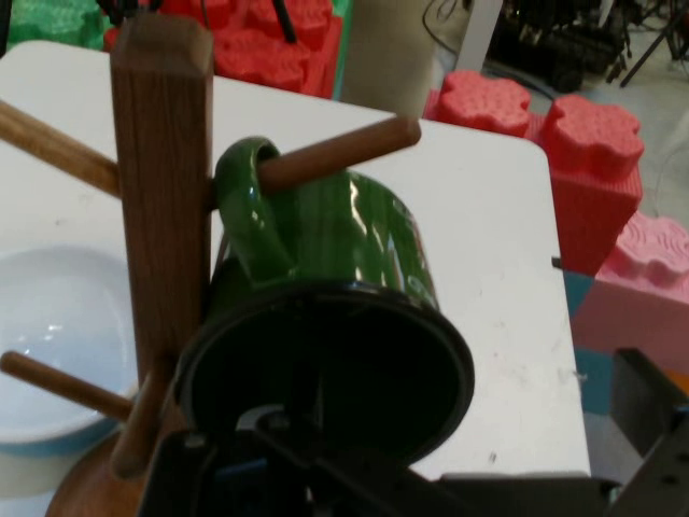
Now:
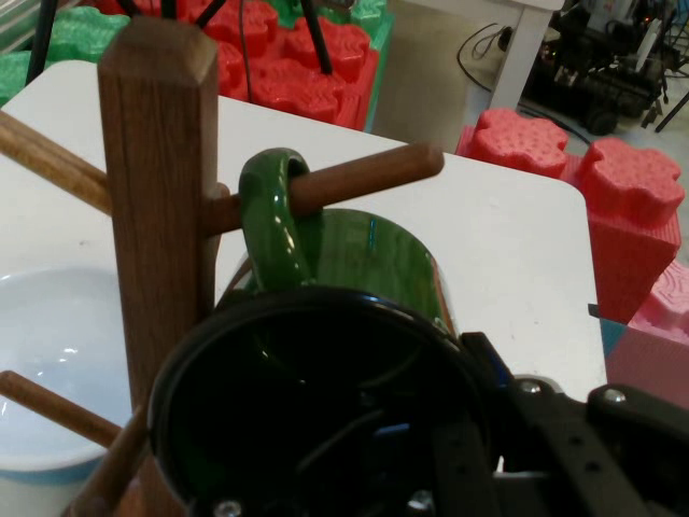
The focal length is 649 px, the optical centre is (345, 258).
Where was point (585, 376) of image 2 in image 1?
[550, 330]
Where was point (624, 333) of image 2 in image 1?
[592, 285]
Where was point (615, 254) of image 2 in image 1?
[579, 209]
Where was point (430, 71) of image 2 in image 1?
[395, 35]
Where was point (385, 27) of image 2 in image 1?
out of view
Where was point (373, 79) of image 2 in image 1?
[338, 46]
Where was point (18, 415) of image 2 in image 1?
[11, 392]
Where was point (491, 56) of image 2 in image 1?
[456, 17]
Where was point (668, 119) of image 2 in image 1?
[632, 73]
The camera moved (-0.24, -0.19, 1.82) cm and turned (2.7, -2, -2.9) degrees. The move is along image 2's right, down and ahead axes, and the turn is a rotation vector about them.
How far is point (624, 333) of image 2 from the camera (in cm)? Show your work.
Match in image 1: (592, 285)
Lens distortion: small
Corrected for the turn = (592, 285) rotated by (-2.7, 2, 2.9) degrees = (617, 330)
Parallax in x = 617 - 624 = -7 px, too small to triangulate
Depth ≈ 92.3 cm
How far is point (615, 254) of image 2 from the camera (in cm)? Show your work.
Match in image 1: (579, 209)
Lens distortion: small
Corrected for the turn = (579, 209) rotated by (-2.7, 2, 2.9) degrees = (606, 252)
Parallax in x = 606 - 615 = -9 px, too small to triangulate
Depth ≈ 83.9 cm
